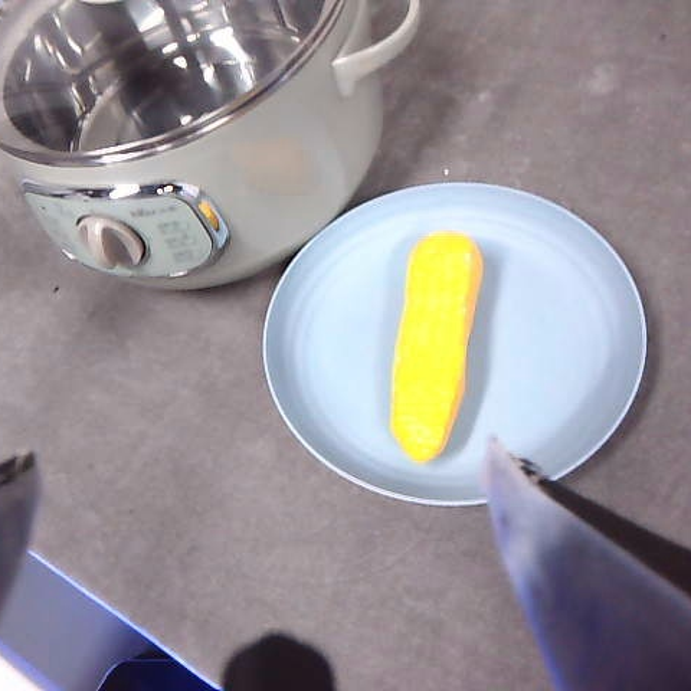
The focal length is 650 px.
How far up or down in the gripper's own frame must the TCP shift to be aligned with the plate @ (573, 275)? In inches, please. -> down by 1.0in
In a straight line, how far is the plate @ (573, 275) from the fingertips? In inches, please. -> 11.7in
